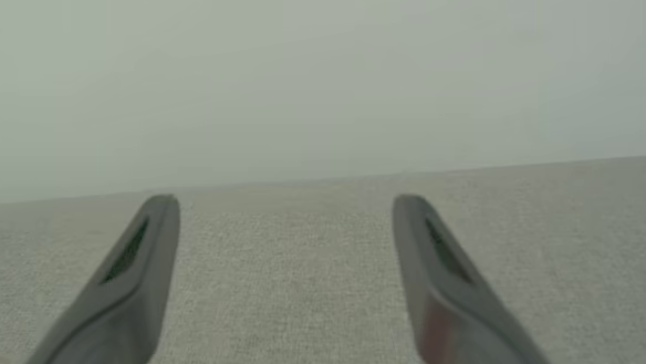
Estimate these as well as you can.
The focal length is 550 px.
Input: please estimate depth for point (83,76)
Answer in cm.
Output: 69.5cm.
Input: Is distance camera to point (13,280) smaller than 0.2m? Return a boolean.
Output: False
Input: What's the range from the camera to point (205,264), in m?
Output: 0.379m.
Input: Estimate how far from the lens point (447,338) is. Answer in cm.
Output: 8.3cm.
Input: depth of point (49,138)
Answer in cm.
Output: 74.4cm.
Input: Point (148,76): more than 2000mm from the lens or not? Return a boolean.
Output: False
